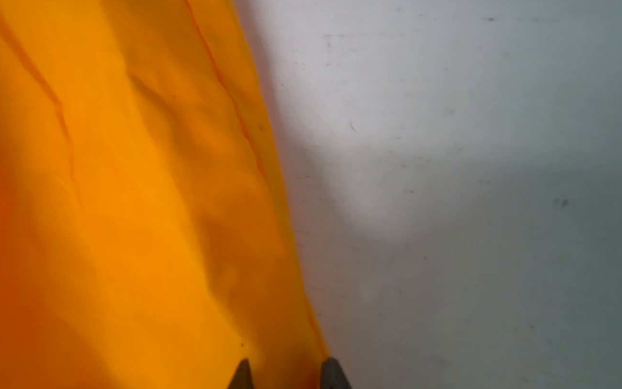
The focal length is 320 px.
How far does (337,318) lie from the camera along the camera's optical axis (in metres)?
0.12

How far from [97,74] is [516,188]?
14.5 centimetres

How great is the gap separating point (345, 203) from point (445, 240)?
3.6 cm

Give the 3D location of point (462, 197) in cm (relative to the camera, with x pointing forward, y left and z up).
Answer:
(11.5, -5.1, -0.1)

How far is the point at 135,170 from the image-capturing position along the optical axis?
0.10 m

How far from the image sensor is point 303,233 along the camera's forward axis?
120mm

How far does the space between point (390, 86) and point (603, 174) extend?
0.07 meters

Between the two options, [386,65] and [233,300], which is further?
[386,65]

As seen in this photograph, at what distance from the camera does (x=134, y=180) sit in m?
0.11

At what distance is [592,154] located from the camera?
0.364 ft

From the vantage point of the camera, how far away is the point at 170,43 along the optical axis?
101 millimetres

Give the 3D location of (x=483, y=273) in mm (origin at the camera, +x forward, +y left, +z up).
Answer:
(113, -57, -25)

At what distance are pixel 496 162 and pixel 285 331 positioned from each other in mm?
87

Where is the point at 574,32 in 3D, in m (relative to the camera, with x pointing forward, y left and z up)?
(0.114, -0.088, 0.051)

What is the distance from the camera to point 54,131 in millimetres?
114

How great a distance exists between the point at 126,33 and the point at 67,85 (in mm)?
34

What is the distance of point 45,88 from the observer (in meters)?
0.11

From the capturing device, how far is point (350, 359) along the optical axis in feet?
0.38

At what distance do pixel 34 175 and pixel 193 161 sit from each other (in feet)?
0.23
